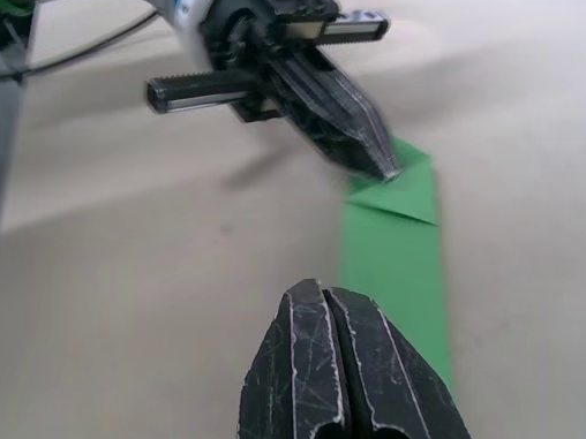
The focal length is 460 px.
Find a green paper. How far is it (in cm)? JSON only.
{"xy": [390, 258], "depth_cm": 16.5}
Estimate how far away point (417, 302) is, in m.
0.15
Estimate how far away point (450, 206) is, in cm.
18.3
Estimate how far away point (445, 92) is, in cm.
23.1
